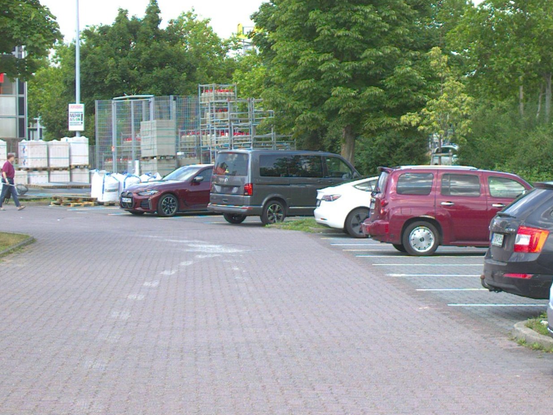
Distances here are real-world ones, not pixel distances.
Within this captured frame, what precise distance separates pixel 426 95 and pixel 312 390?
36.0 m

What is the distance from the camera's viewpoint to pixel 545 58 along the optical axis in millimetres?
70323

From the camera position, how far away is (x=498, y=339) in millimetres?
14011

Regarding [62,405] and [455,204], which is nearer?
[62,405]

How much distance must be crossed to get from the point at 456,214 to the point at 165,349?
1425 centimetres

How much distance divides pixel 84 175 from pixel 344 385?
4851cm

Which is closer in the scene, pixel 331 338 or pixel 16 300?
pixel 331 338

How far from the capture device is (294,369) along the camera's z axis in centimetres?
1178

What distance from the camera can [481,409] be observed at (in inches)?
395

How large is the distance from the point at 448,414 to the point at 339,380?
1554 mm

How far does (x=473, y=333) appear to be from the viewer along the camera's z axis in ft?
47.4

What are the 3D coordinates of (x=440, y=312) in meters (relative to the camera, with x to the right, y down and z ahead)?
(1.75, 1.12, 16.46)

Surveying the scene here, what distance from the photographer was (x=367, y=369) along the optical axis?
12.0 meters

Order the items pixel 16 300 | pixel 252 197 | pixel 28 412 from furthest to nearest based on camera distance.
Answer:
pixel 252 197
pixel 16 300
pixel 28 412

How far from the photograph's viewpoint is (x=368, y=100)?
1810 inches

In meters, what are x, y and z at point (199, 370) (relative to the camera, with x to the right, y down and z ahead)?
(-0.59, 1.24, 11.77)

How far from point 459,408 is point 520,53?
195 ft

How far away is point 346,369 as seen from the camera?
1192 centimetres

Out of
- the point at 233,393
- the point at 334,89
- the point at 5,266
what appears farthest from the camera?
the point at 334,89

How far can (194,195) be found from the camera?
43666 millimetres

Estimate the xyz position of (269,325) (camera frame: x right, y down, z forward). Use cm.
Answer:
(-7, 116, 1514)

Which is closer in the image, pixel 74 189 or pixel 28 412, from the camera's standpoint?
pixel 28 412

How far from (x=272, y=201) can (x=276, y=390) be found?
2854 cm
